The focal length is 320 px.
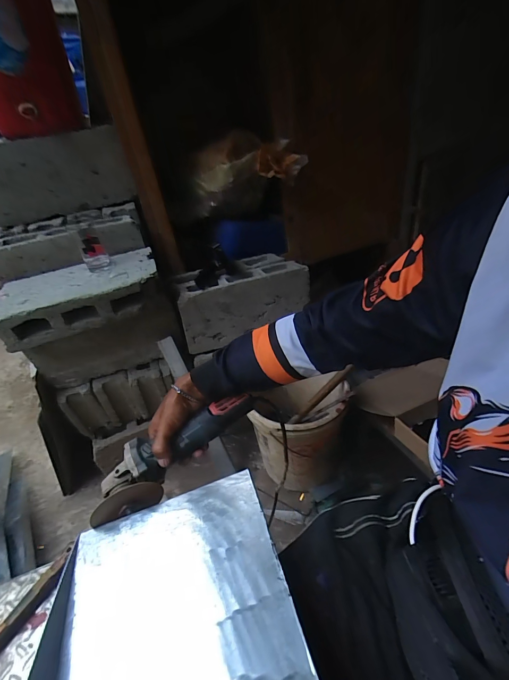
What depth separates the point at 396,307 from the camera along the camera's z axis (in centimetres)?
30.7

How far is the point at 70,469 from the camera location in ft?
3.494

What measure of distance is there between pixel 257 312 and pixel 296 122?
58.3 cm

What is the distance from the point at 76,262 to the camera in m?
0.870

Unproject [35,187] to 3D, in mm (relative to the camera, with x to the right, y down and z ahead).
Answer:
(-594, -413, 857)

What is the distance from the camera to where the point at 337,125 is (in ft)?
3.434

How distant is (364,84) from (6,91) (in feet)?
3.380

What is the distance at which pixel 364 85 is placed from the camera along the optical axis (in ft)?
3.432

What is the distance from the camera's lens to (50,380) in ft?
2.922

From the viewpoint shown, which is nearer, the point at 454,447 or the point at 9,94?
the point at 454,447

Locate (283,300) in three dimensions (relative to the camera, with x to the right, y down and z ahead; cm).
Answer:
(8.8, -12.1, 96.1)

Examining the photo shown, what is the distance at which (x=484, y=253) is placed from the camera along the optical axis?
0.706ft

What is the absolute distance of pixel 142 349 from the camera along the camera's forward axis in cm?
94.5

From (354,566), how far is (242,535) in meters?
0.138

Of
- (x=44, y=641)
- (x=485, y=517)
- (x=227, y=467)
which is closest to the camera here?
(x=485, y=517)

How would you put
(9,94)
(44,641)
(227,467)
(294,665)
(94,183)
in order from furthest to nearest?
(227,467)
(94,183)
(9,94)
(44,641)
(294,665)

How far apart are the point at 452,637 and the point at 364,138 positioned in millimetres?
1339

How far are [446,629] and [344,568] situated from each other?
4.91 inches

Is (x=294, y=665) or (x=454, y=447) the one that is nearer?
(x=454, y=447)

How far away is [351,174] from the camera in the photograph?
3.820ft

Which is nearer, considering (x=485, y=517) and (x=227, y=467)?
(x=485, y=517)

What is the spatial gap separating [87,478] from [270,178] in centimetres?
116.8

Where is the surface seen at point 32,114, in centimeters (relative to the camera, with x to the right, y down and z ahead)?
(-53.8, -54.5, 76.5)
